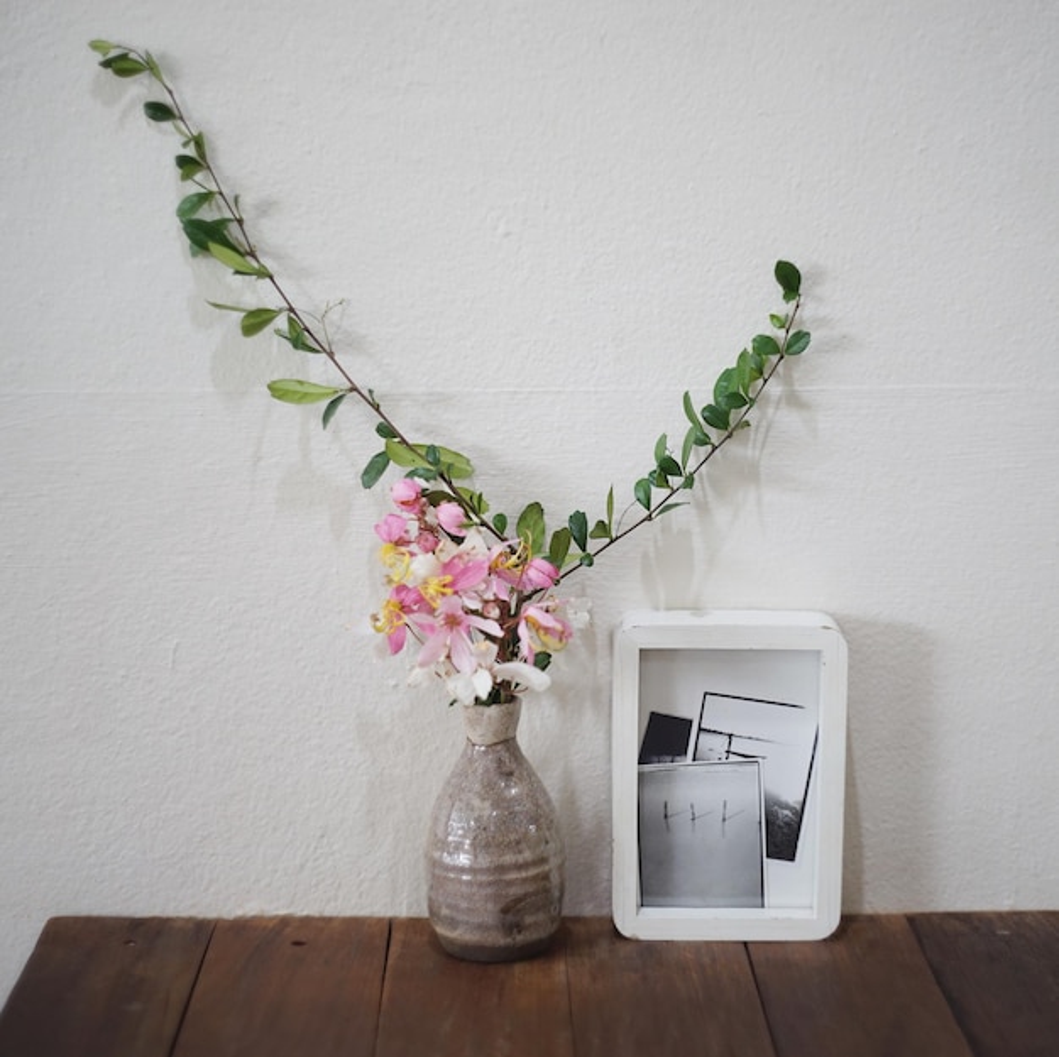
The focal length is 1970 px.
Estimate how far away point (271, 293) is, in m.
1.02
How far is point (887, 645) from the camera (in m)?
1.06
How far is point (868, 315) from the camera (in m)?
1.03
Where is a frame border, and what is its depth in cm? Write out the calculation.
Location: (824, 761)
Edges: (726, 937), (729, 613)
Size in pixels = sqrt((729 - 726)^2 + (937 - 613)^2) = 324 px
Actual size: about 17.1 cm
Depth = focal length * actual size / size in pixels = 1970 * 17.1 / 324 = 104.0 cm
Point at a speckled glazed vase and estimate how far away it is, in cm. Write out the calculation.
Location: (494, 846)
Edges: (491, 707), (498, 961)
Size in pixels = sqrt((498 - 491)^2 + (961 - 707)^2) = 254 px
Actual size: about 13.1 cm
Depth = focal length * actual size / size in pixels = 1970 * 13.1 / 254 = 101.6 cm
